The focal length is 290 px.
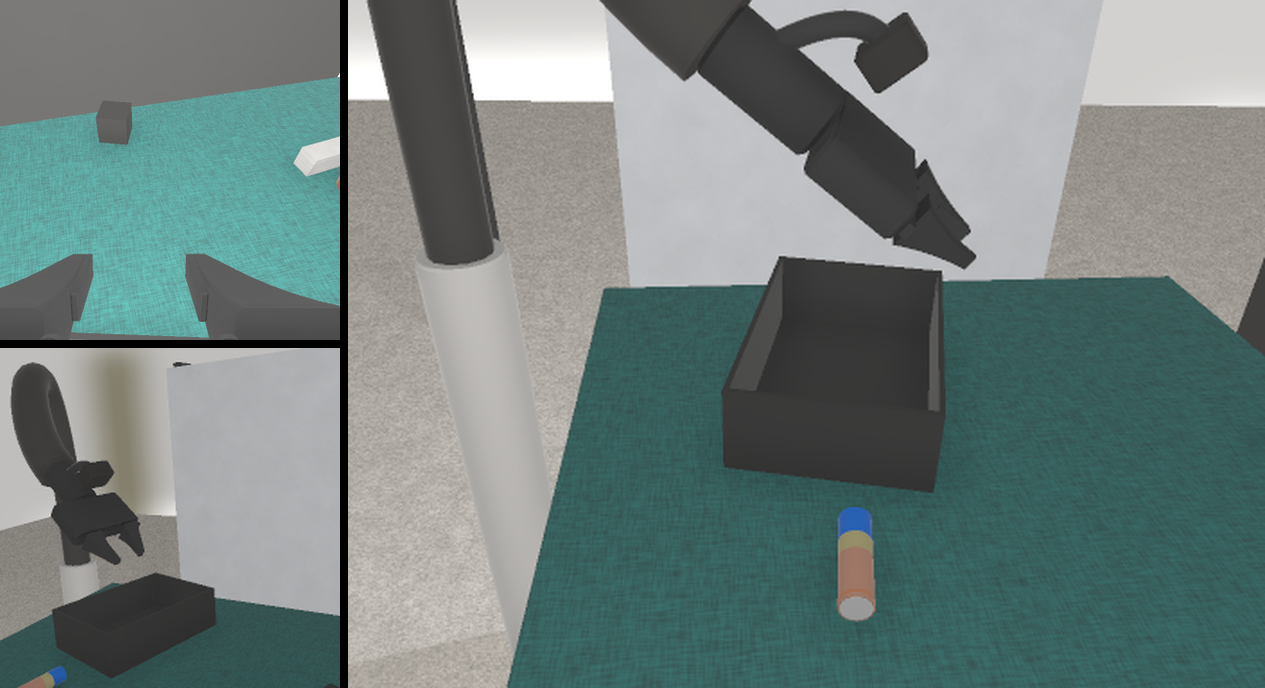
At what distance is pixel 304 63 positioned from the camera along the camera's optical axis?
2.155ft

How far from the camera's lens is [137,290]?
10.09 inches

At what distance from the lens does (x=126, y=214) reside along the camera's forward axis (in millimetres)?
315

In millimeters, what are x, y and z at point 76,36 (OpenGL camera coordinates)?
(-151, 210, -474)

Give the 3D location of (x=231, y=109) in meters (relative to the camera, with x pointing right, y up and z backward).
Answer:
(0.090, 0.089, -0.467)

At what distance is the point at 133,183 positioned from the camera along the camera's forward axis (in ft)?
1.142

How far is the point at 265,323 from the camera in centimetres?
6.0

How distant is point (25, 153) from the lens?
0.372m

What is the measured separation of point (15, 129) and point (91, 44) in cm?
19.3

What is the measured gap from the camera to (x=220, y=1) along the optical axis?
0.513 meters

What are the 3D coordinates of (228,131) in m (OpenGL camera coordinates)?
(0.080, 0.052, -0.429)

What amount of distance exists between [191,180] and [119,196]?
0.089 metres

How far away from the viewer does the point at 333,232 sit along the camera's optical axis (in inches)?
12.60

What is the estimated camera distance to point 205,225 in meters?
0.313
